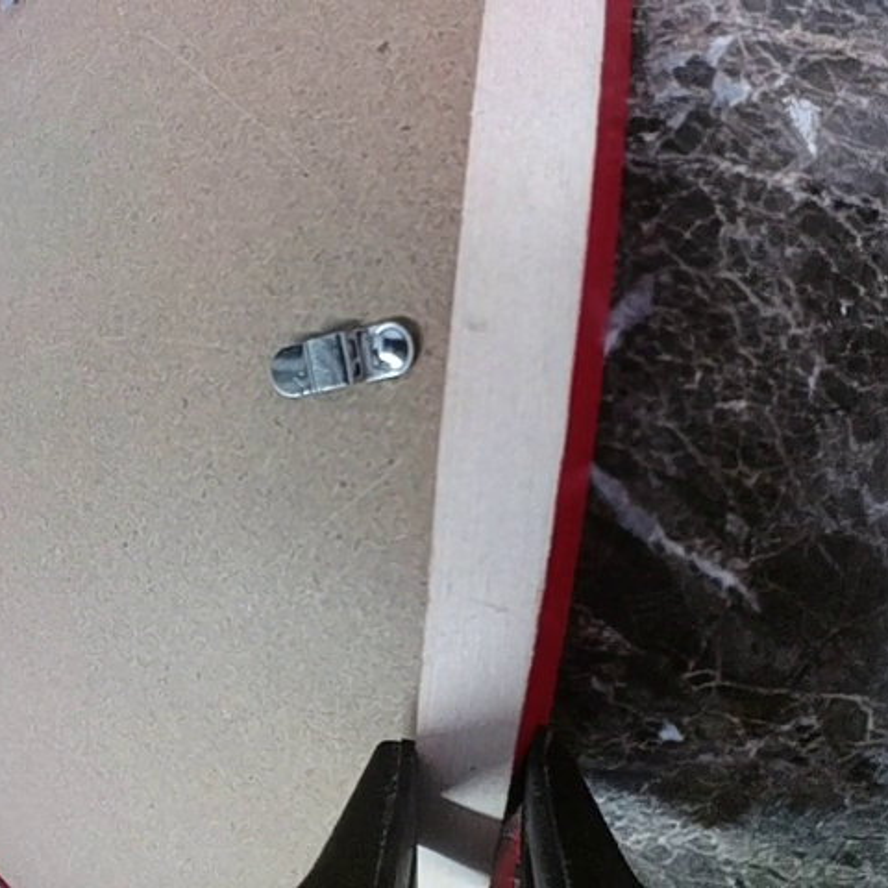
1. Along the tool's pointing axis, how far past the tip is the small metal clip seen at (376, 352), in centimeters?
2.4 cm.
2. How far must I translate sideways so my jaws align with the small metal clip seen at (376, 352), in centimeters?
Left by 1.4 cm.
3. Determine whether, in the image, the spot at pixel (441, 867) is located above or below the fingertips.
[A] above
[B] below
B
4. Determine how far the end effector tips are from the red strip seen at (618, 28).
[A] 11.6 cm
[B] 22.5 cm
A
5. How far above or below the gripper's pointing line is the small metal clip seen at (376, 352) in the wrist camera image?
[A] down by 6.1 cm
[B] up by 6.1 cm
B
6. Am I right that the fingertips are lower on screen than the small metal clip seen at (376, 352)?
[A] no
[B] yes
B
